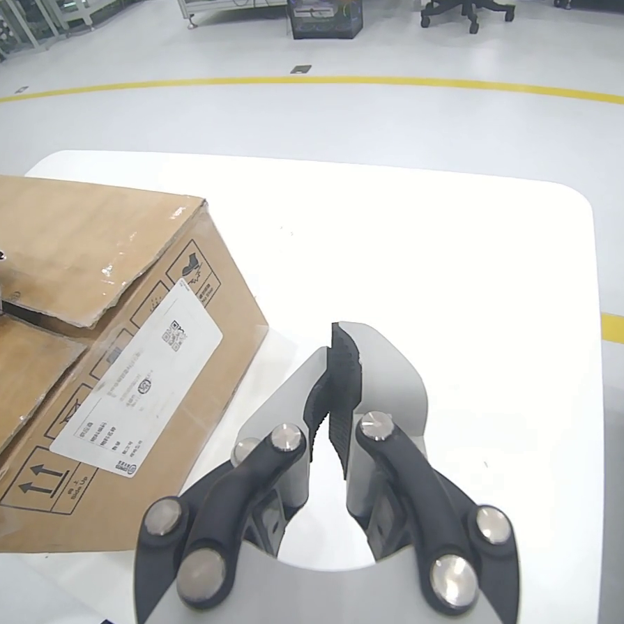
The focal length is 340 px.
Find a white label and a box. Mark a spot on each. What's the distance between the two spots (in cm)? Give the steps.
White label: pixel (113, 429), depth ≈ 20.7 cm
Box: pixel (45, 422), depth ≈ 16.8 cm
Gap in the image plane ≈ 1.7 cm
Depth gap = 20.7 - 16.8 = 3.9 cm
Total distance = √(gap in the image plane² + depth gap²) = √(1.7² + 3.9²) = 4.3 cm
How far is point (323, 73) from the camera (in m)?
1.946
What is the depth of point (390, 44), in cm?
205.2
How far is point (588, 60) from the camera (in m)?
1.762
